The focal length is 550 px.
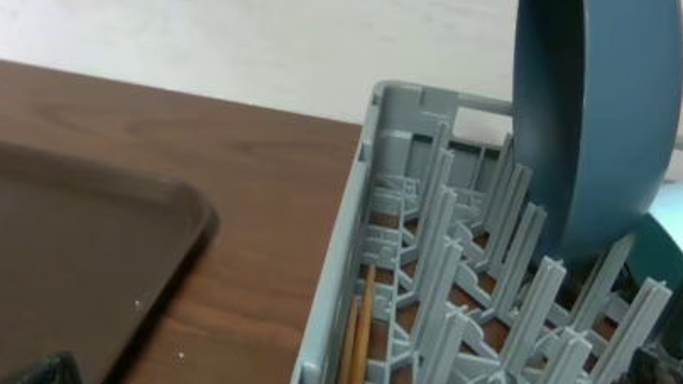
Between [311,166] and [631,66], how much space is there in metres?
0.332

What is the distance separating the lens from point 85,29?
0.586 m

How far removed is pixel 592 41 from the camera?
217 millimetres

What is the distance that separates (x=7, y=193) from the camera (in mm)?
406

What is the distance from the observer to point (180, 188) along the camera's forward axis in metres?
0.429

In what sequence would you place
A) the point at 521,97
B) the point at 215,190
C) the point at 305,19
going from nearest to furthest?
the point at 521,97 → the point at 215,190 → the point at 305,19

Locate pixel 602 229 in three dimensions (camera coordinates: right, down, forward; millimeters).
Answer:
(122, 17, 255)

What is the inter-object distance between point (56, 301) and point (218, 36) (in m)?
0.340

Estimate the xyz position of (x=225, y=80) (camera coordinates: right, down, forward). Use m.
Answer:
(-0.125, -0.121, 0.596)

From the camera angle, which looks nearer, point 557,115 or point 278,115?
point 557,115

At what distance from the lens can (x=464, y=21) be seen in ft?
1.768

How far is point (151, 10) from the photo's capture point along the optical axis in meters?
0.567

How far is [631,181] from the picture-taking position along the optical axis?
0.240 meters

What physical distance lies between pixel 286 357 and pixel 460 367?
0.329ft

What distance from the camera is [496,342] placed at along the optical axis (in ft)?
1.123

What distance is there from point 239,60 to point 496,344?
395 mm

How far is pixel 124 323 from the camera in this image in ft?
1.047

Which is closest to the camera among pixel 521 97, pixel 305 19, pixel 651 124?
pixel 651 124

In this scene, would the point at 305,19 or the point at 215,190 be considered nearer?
the point at 215,190

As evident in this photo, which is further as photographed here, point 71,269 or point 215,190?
point 215,190

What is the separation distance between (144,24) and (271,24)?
5.34 inches

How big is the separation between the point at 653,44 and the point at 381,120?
0.786 feet

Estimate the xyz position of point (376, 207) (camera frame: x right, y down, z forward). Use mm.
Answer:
(29, 13, 451)
